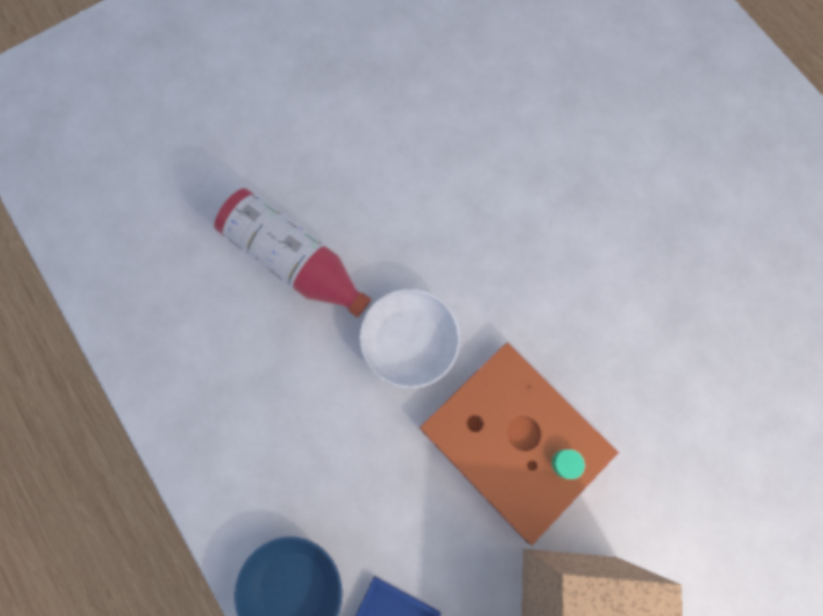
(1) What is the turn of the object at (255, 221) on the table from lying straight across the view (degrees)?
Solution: about 36°
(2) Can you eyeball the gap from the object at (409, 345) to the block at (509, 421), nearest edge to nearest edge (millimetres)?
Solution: about 24 mm
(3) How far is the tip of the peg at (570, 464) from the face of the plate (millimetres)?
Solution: about 20 mm
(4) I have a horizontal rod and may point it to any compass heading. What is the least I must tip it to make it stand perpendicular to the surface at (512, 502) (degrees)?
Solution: about 90°
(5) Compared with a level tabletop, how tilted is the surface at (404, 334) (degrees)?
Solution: about 0°
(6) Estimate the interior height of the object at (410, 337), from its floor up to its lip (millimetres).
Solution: about 33 mm
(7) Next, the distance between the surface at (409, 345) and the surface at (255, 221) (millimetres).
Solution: about 241 mm
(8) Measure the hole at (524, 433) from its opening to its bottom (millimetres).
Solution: about 16 mm
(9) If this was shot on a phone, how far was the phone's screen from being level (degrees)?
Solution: about 13°
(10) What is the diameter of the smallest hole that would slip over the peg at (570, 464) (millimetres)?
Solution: about 32 mm
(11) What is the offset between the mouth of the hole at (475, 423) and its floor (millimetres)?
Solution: about 20 mm
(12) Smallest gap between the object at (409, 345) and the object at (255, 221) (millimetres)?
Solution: about 7 mm
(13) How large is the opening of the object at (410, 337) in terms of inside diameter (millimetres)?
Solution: about 114 mm
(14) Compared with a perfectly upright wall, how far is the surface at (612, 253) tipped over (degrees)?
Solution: about 90°
